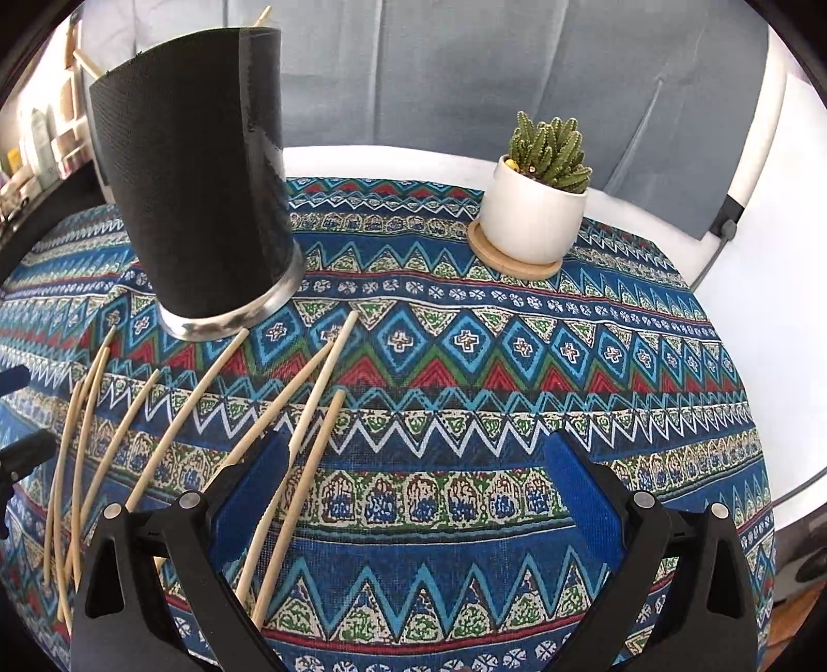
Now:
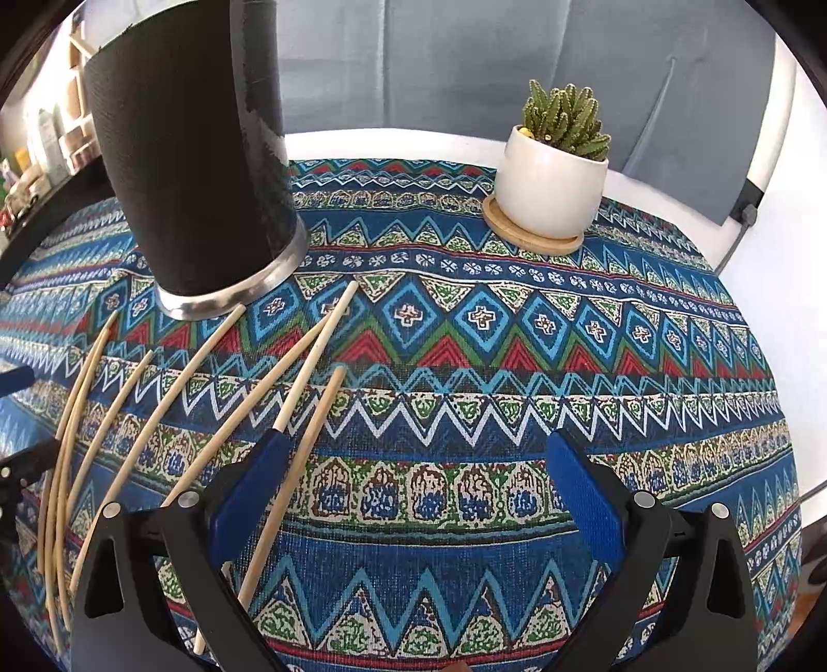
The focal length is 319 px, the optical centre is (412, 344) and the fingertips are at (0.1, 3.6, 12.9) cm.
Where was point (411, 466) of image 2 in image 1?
[407, 476]
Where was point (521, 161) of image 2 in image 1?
[506, 193]
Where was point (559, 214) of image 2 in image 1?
[540, 242]
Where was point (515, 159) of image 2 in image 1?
[501, 191]
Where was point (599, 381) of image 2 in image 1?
[571, 399]
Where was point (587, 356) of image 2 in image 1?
[560, 376]
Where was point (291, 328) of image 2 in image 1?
[293, 353]
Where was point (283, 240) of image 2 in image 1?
[282, 266]
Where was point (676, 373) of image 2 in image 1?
[645, 390]
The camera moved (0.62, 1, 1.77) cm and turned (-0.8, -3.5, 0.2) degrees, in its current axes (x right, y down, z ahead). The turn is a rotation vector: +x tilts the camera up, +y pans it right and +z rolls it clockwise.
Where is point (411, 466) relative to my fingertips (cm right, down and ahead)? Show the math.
Match in image 1: (407, 476)
Lens distortion: small
With the camera's turn undone = (407, 476) rotated by (0.8, 3.5, -0.2) degrees = (427, 471)
Parallax in x = 427 - 411 = 16 px
Pixels from centre = 427 - 412 = 15 px
Depth = (focal length × move right - pixels from centre × move ahead) / parallax = (319 × 0.62 - 15 × 1.77) / 16 = (197.78 - 26.55) / 16 = 171.23 / 16 = 10.7 cm
Right of the camera ≈ 0.0 cm
Down from the camera ≈ 4.3 cm
From the fingertips = (right, down, depth) - fingertips = (0.0, 4.3, 10.7) - (0.1, 3.6, 12.9) = (-0.1, 0.7, -2.2) cm
Would the fingertips close on that exact spot? yes
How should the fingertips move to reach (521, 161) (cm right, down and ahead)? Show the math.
Match in image 1: (506, 193)
Lens distortion: too large to triangulate
Depth ≈ 16.8 cm
Right of the camera ≈ 6.9 cm
Down from the camera ≈ -11.5 cm
From the fingertips = (right, down, depth) - fingertips = (6.9, -11.5, 16.8) - (0.1, 3.6, 12.9) = (6.8, -15.1, 3.9) cm
Would the fingertips close on that exact spot? no
